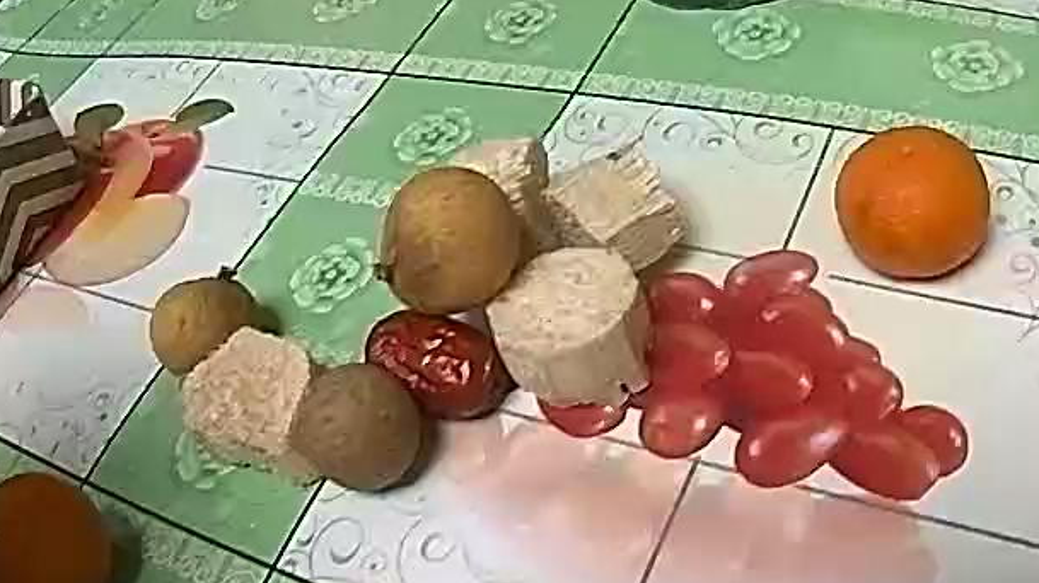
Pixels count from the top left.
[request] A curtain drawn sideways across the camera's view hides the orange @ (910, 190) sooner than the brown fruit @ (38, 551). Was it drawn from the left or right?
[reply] Right
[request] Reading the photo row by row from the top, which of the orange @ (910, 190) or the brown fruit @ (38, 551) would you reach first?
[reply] The orange
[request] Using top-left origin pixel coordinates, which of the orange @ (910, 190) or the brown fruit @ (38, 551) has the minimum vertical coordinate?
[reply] The orange
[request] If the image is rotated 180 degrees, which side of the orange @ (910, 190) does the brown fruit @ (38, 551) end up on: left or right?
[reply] Right
